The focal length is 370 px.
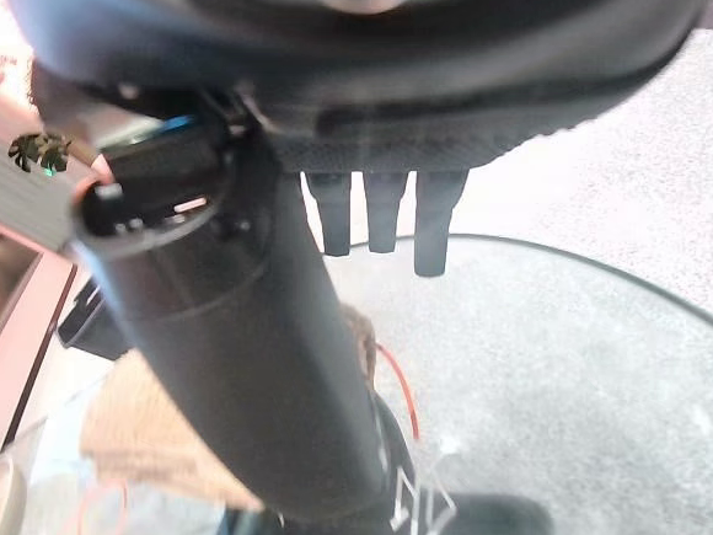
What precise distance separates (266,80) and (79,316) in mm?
974

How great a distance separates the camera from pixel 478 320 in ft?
1.933

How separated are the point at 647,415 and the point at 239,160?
0.522 m

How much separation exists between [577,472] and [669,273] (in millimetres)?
269

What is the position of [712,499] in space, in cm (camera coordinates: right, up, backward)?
(34.3, -22.4, -35.1)

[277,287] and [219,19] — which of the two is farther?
[277,287]

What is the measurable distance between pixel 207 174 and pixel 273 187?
0.035 feet

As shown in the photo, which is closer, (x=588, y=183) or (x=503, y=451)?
(x=503, y=451)

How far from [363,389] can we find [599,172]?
2.201ft

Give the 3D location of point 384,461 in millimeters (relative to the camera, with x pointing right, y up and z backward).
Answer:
(8, -55, -104)

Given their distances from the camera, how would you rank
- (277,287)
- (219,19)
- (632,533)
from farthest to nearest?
(632,533) > (277,287) > (219,19)

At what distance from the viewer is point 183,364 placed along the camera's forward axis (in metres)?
0.062

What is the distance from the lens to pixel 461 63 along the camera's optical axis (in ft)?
0.156

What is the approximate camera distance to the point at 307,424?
7.4 cm

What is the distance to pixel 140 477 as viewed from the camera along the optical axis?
0.629ft

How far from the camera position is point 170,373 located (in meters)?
0.064

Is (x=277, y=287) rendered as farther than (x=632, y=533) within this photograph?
No

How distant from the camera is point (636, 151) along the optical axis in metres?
0.585

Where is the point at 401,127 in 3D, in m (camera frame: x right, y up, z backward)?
(0.007, 0.021, -0.057)

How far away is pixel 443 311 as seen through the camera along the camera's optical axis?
63.6 cm

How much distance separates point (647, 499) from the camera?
378 mm

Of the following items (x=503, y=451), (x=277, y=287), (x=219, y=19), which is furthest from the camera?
(x=503, y=451)

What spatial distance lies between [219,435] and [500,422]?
19.69 inches
